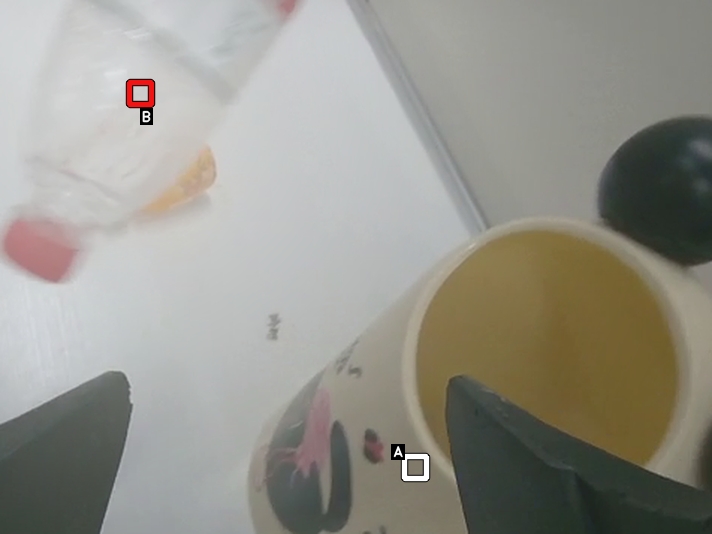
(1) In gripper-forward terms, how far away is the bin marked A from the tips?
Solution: 4.8 centimetres
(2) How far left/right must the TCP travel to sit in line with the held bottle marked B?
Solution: Left by 5.1 centimetres
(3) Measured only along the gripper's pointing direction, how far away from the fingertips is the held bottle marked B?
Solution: 10.0 centimetres
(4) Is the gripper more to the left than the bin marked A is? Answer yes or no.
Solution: Yes
